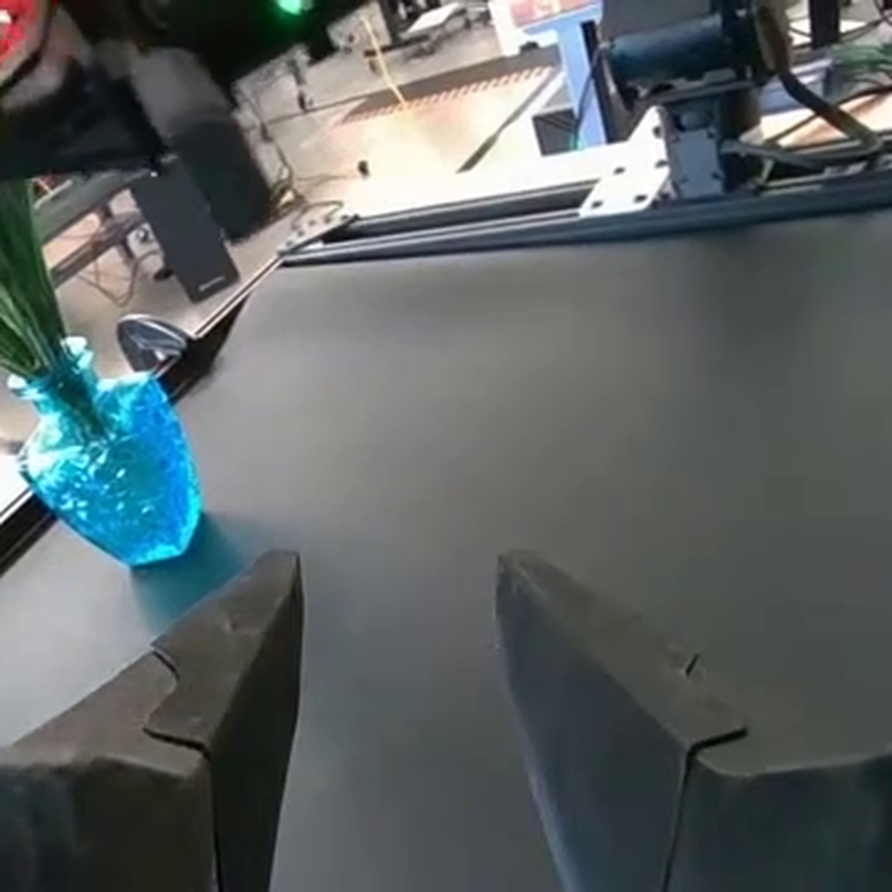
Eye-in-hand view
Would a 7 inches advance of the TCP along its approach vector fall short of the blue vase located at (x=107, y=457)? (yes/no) yes
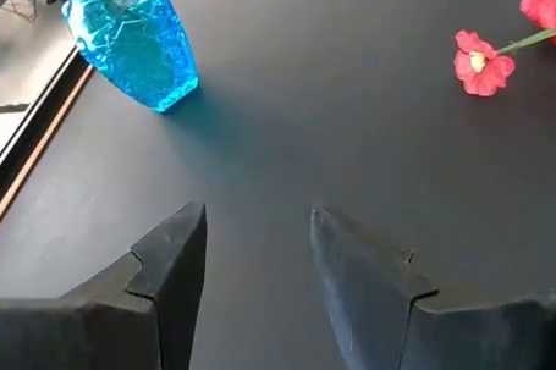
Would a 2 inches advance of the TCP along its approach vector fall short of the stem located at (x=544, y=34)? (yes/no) yes
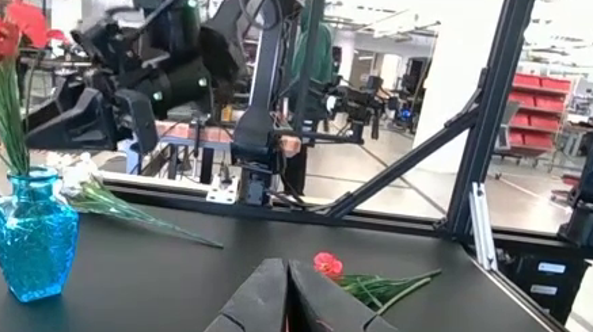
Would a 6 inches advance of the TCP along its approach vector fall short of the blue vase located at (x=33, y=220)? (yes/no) yes
